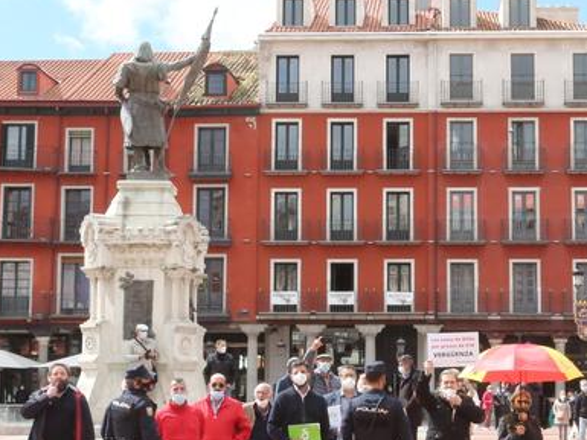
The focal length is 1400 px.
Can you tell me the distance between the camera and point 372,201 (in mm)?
56303

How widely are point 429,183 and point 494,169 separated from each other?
2.70 metres

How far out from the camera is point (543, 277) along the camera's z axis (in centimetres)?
5511

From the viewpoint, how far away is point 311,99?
57.1 metres

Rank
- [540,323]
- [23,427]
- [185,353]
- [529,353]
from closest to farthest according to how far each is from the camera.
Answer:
[529,353] < [185,353] < [23,427] < [540,323]

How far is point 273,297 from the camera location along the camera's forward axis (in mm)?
55758

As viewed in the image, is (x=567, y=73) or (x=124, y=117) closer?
(x=124, y=117)

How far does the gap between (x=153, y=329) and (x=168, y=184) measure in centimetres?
271

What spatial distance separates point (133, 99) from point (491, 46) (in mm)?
33547

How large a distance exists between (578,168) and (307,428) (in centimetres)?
4441

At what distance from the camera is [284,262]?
5620 cm

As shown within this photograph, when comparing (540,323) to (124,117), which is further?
(540,323)

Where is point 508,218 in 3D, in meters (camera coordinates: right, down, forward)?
(8.58, -0.06, 55.68)

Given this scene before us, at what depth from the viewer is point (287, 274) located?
56174 millimetres

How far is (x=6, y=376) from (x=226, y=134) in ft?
43.8

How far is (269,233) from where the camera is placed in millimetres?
56157

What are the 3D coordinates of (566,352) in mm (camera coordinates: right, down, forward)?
(10766, 5229, 55115)

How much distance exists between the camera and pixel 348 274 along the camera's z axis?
5602 centimetres

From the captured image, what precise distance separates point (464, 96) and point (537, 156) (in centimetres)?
384

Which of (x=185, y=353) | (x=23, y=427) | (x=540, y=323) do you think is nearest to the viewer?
(x=185, y=353)

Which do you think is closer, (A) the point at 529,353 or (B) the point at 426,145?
(A) the point at 529,353

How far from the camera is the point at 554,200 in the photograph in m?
55.6

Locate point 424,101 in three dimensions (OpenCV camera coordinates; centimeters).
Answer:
(534, -485, 5684)
